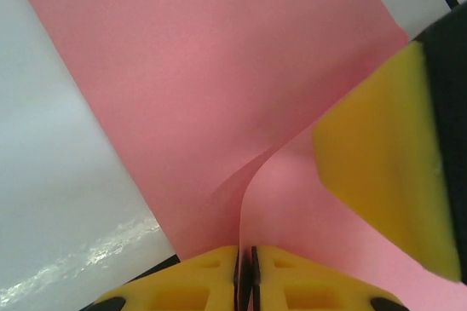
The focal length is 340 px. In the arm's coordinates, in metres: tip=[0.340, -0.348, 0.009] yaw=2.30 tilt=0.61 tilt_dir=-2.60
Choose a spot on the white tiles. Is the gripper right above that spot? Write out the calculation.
White tiles: at (48, 153)
Spot straight below the gripper: (248, 261)
Offset right in the image ≈ -0.055 m
Offset up in the image ≈ 0.029 m
Image right, in the arm's axes = (cos(yaw), sin(yaw)) = (cos(2.30), sin(2.30)) = (-0.666, 0.746)
Image up, in the arm's axes = (-sin(yaw), cos(yaw)) = (-0.746, -0.666)
Move = offset right × image right + offset up × image up = -0.055 × (-0.666, 0.746) + 0.029 × (-0.746, -0.666) = (0.015, -0.060) m
New position = tip + move = (0.340, -0.348) + (0.015, -0.060) = (0.355, -0.408) m
Distance to move = √(0.015² + (-0.060)²) = 0.062 m
Lined up (within 0.02 m)? 0.062 ≥ 0.02, so no
